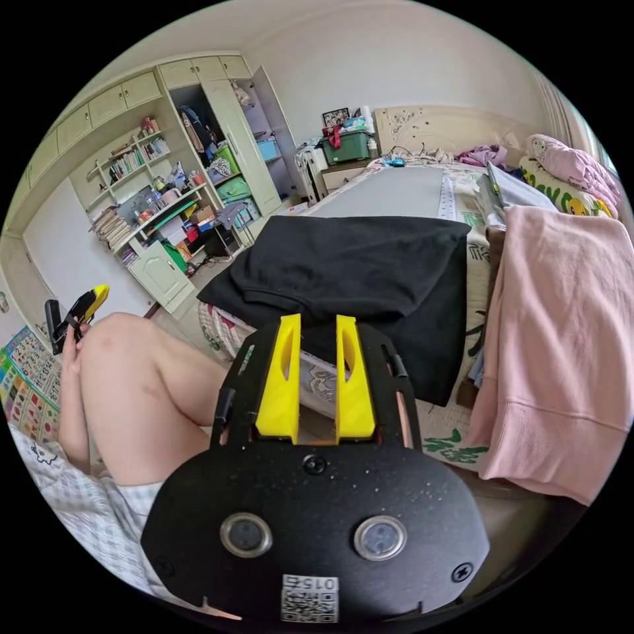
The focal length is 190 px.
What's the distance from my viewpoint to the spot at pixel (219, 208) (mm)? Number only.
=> 1643
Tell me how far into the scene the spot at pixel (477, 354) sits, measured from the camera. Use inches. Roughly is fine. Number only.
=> 7
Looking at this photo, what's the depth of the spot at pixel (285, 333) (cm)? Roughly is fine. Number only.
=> 10
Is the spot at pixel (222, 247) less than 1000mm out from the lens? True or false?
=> false
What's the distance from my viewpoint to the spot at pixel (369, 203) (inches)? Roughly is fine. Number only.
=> 21
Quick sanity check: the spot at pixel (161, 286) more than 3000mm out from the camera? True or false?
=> false
